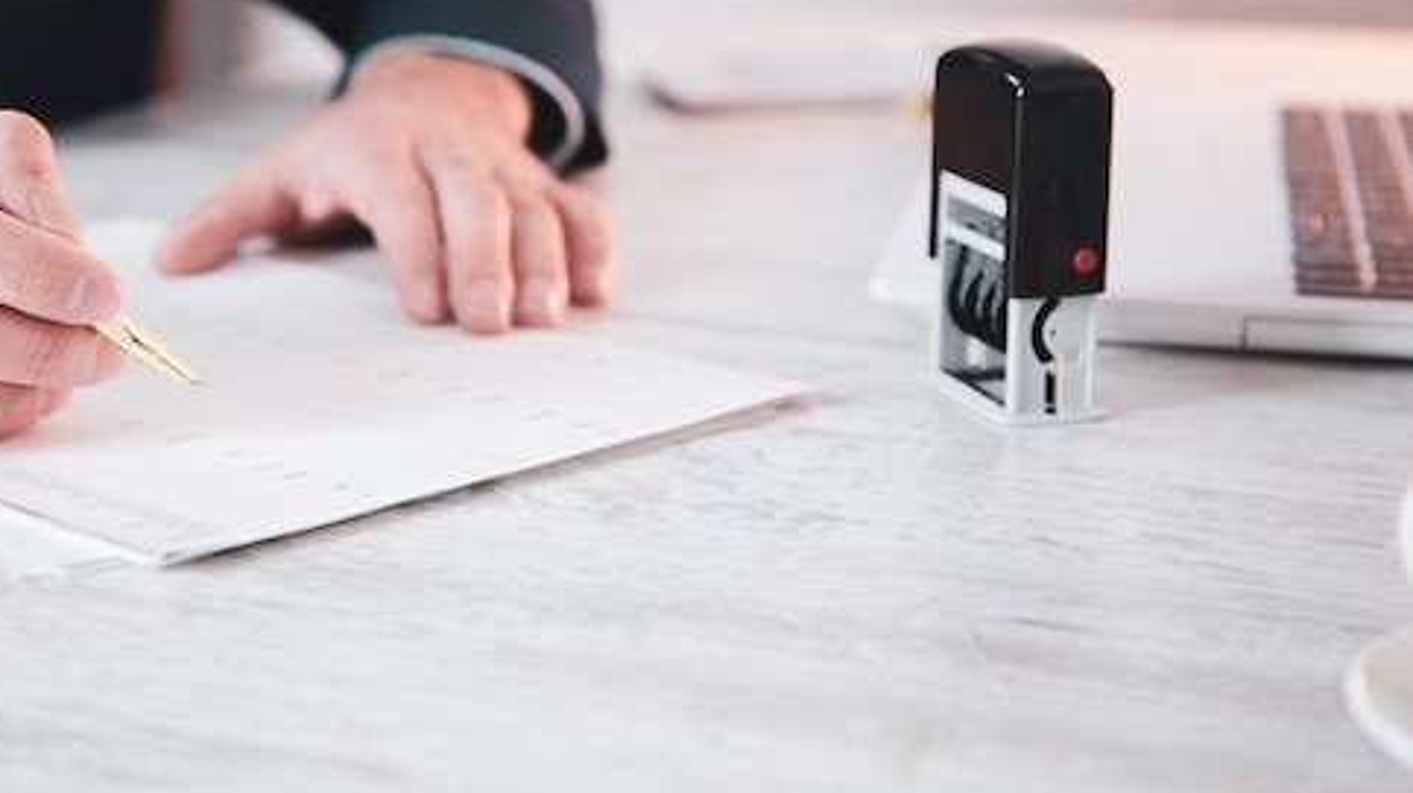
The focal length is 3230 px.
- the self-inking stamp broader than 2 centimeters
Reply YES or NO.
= YES
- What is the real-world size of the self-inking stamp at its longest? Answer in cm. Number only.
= 9.6
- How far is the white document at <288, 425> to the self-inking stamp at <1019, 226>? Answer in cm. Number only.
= 18.8
